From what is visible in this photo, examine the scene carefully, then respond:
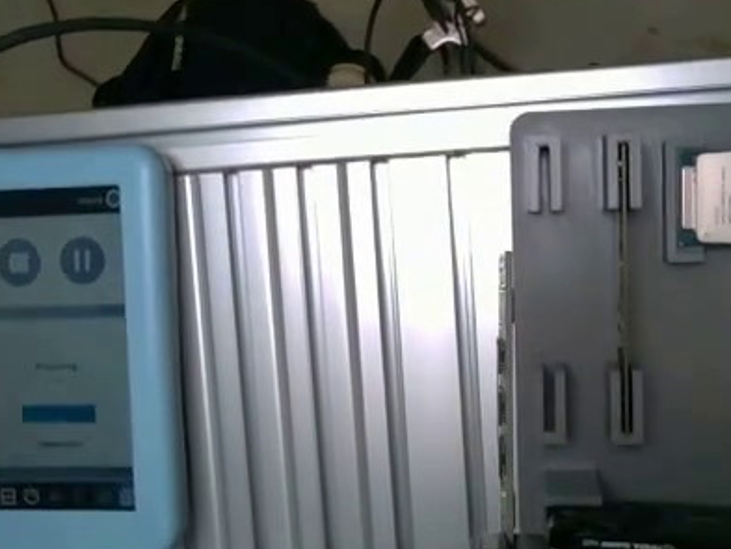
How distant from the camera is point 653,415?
0.35m

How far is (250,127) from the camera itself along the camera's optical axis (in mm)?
398

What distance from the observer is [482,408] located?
37.4cm

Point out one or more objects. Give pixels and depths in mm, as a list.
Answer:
- ribbed metal table (345, 369): 390 mm
- ram (622, 294): 343 mm
- graphics card (661, 538): 282 mm

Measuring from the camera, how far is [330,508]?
39.5 cm

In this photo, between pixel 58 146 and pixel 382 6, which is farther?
pixel 382 6

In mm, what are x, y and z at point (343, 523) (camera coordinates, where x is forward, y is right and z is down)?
(393, -11, 133)

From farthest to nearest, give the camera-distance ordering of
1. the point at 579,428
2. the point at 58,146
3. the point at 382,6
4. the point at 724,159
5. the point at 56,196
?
the point at 382,6, the point at 58,146, the point at 56,196, the point at 579,428, the point at 724,159

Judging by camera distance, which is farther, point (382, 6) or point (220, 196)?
point (382, 6)

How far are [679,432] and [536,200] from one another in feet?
0.44

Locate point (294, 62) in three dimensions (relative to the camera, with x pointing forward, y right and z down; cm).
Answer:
(112.5, -10.4, -31.9)

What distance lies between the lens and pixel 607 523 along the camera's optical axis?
0.971 feet

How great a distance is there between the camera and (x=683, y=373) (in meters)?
0.34

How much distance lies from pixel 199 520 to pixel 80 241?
0.16m

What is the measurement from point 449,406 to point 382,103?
16.0cm

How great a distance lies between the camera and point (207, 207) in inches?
15.82

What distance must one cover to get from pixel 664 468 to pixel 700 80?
0.19m

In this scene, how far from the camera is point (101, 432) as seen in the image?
38.7 cm
